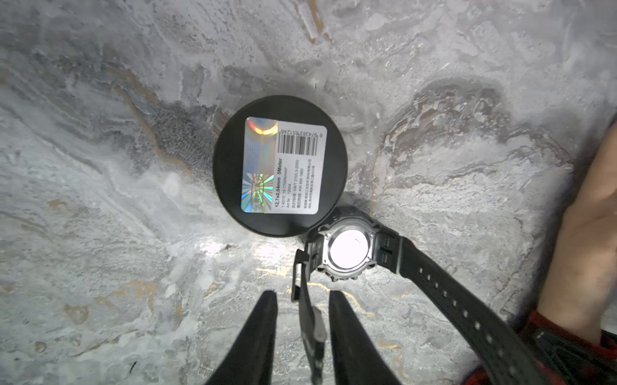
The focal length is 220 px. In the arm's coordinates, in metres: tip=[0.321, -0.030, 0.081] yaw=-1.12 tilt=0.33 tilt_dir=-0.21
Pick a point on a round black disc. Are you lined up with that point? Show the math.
Round black disc: at (288, 108)
Where the gripper would land: (294, 267)
Offset right in the image ≈ 0.002 m
Offset up in the image ≈ 0.081 m
Image right, in the arm's axes = (cos(yaw), sin(yaw)) = (cos(-1.12), sin(-1.12)) = (0.436, -0.900)
Image up, in the arm's axes = (-sin(yaw), cos(yaw)) = (0.900, 0.436)
Move = offset right · image right + offset up · image up = 0.002 · (0.436, -0.900) + 0.081 · (0.900, 0.436) = (0.074, 0.034) m
Goal = tip + move = (0.321, -0.030) + (0.074, 0.034) = (0.395, 0.004) m
Distance to move = √(0.074² + 0.034²) = 0.081 m
Lined up (within 0.02 m)? 0.081 ≥ 0.02, so no
